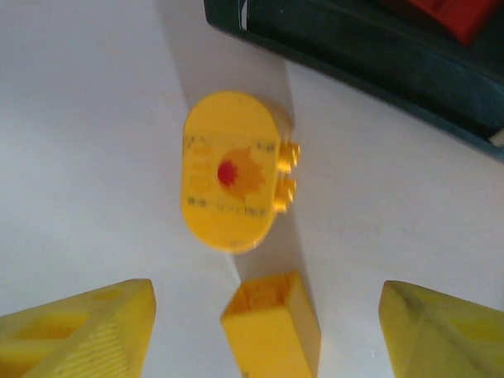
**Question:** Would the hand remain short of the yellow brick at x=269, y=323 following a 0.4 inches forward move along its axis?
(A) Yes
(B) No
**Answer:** A

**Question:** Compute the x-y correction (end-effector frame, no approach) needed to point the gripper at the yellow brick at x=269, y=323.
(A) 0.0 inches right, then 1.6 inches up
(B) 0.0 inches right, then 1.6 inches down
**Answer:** B

